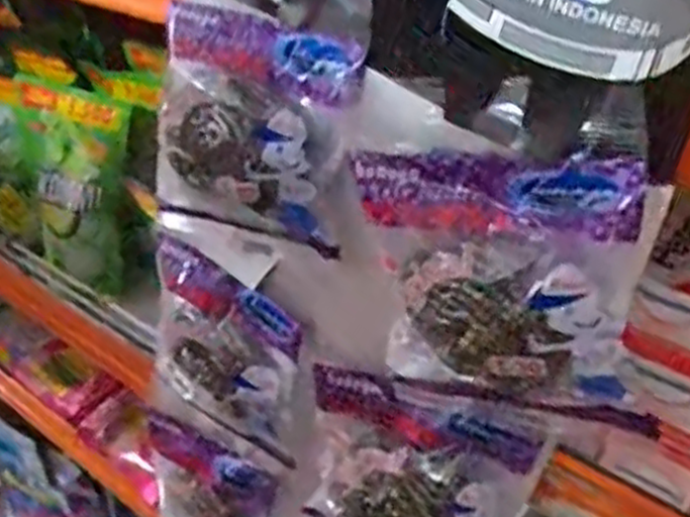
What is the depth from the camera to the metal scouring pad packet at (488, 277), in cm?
26.0
